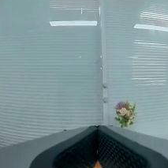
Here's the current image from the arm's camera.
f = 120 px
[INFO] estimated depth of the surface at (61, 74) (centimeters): 83.4
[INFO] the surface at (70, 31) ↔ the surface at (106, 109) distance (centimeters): 62.9
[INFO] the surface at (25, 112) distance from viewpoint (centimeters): 81.7
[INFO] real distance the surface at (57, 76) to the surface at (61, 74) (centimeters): 3.0
